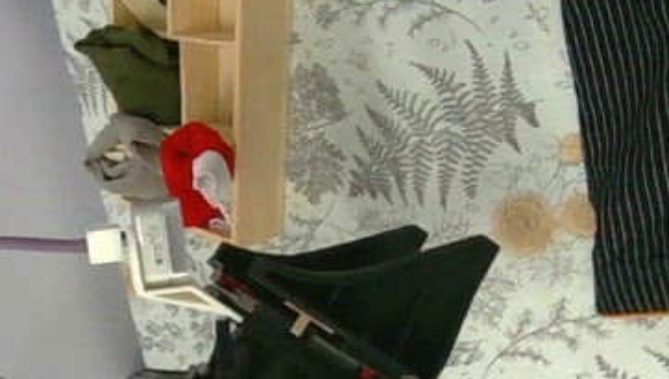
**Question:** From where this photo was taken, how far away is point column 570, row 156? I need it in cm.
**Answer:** Maybe 50.2 cm.

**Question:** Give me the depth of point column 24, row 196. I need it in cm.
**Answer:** I'd say 81.2 cm.

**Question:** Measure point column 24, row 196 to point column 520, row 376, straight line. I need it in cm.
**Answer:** 53.4 cm

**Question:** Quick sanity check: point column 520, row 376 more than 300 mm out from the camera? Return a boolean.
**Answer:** true

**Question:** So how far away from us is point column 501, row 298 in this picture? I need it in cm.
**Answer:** It's about 54.7 cm away.

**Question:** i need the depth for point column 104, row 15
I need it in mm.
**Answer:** Close to 765 mm.

